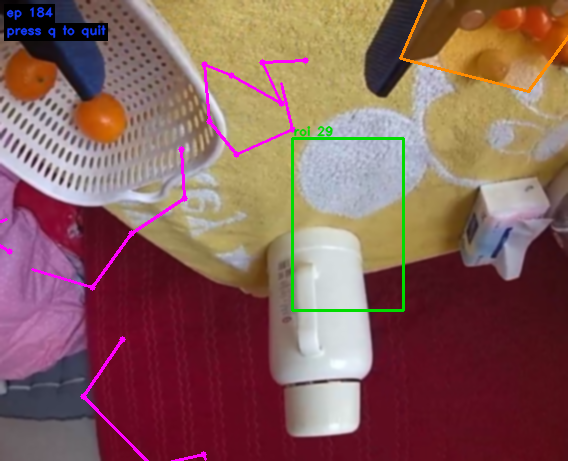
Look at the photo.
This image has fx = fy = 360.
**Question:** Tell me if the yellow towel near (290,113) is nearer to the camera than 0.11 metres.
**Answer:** Nope.

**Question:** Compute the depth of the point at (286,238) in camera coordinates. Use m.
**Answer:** 0.437 metres.

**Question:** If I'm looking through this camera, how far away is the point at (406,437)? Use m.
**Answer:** 0.773 metres.

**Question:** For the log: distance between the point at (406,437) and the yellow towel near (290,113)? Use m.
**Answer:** 0.870 metres.

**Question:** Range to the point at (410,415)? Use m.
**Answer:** 0.786 metres.

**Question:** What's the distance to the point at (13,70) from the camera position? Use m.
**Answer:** 0.164 metres.

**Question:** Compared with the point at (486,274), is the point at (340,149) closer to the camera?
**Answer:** Yep.

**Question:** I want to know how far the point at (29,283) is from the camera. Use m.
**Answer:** 0.958 metres.

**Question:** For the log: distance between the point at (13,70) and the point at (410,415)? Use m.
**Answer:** 0.992 metres.

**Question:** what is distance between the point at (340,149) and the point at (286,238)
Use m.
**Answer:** 0.156 metres.

